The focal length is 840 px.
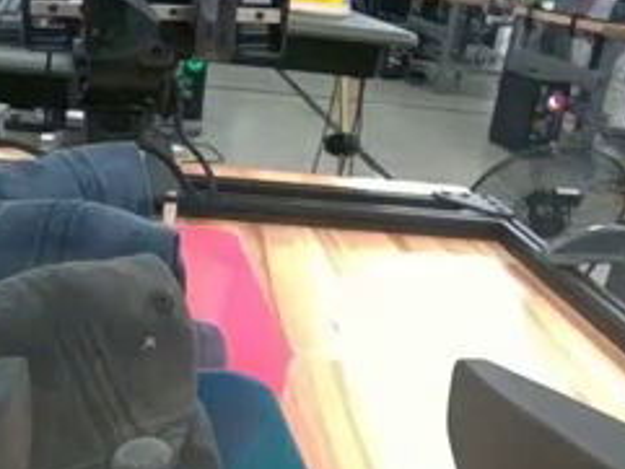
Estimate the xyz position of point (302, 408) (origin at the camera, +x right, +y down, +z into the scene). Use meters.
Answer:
(-0.008, 0.103, 0.503)

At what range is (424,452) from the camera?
0.485 m

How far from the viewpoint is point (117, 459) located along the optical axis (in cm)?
24.2

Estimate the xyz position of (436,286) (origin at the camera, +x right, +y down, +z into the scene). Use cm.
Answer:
(9.9, 4.3, 71.7)

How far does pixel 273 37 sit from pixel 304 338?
0.214 m

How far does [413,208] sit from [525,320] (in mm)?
211

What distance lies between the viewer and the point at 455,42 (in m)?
5.236

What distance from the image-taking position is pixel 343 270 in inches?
28.13

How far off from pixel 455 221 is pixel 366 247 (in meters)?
0.109

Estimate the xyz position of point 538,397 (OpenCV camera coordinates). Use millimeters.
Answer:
(24, 18, 96)

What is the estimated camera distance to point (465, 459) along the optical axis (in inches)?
4.16

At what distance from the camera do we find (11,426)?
0.290ft

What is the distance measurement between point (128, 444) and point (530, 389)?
177 mm

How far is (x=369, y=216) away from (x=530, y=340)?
0.752 ft

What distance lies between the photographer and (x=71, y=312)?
261mm

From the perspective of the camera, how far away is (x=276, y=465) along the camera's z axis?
335mm

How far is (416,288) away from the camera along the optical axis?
704 millimetres
